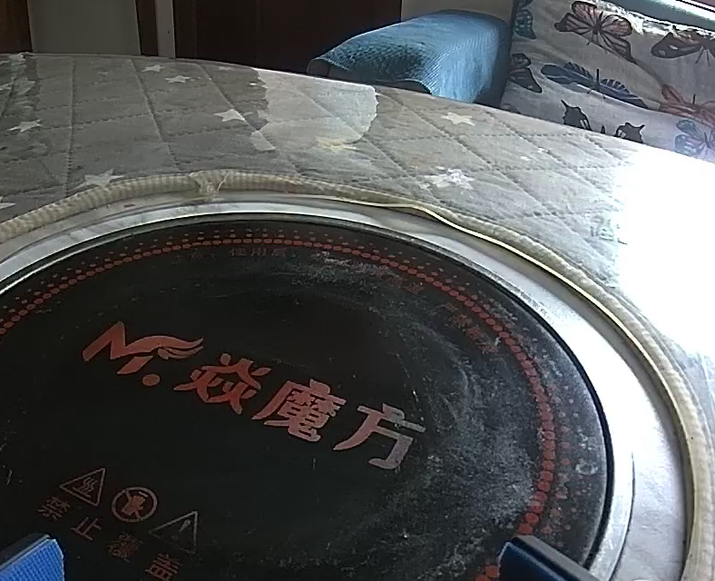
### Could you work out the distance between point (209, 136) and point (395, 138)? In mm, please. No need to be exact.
roughly 111 millimeters

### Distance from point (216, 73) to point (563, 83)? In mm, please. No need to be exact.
1187 millimeters

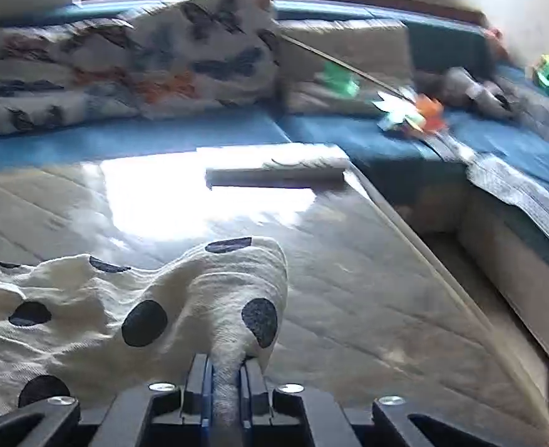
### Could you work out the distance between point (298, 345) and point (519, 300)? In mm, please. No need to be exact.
roughly 1150 millimeters

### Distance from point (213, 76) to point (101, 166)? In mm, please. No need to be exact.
1231 millimeters

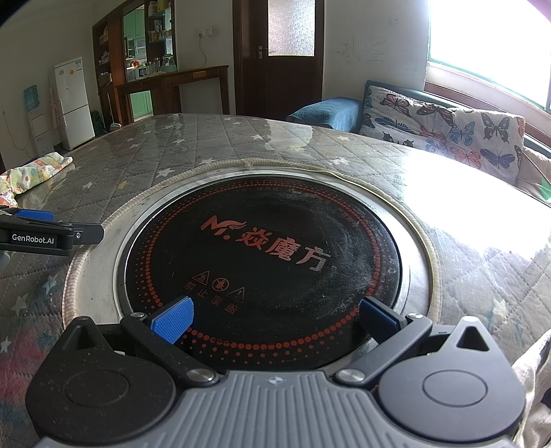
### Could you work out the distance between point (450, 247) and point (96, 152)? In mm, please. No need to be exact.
roughly 626 millimeters

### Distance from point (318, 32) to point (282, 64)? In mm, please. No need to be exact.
524 millimeters

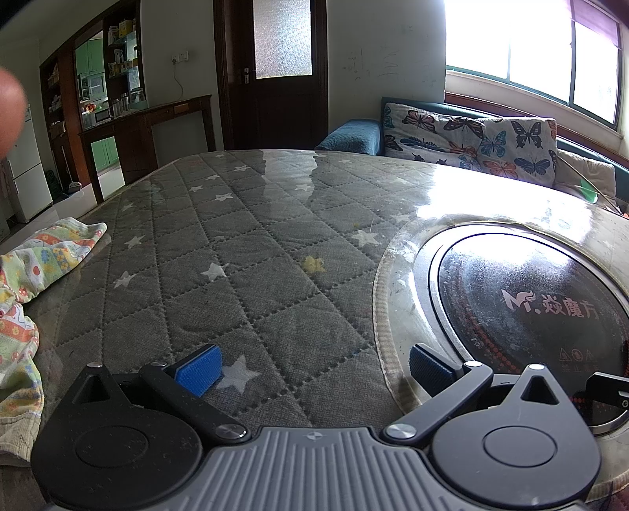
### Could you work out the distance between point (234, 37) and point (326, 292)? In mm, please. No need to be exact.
roughly 2486 millimeters

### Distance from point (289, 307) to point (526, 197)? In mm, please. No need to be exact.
424 millimeters

